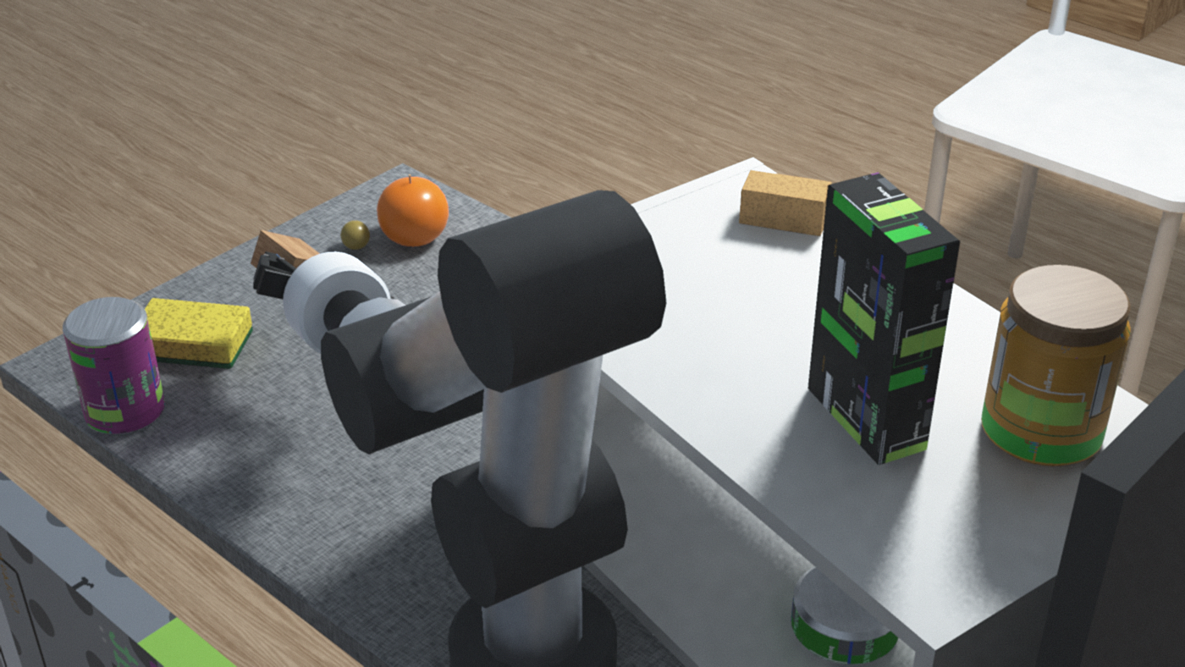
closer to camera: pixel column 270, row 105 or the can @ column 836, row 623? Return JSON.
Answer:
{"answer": "can @ column 836, row 623"}
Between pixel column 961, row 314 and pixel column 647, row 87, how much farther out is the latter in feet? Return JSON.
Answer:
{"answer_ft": 7.6}
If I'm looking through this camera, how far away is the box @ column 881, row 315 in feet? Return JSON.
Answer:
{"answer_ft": 3.4}
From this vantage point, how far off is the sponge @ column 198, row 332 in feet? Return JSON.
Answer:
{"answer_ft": 5.1}
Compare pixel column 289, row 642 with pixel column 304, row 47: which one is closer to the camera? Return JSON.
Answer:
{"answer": "pixel column 289, row 642"}
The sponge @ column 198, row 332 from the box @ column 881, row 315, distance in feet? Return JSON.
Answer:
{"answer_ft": 2.5}
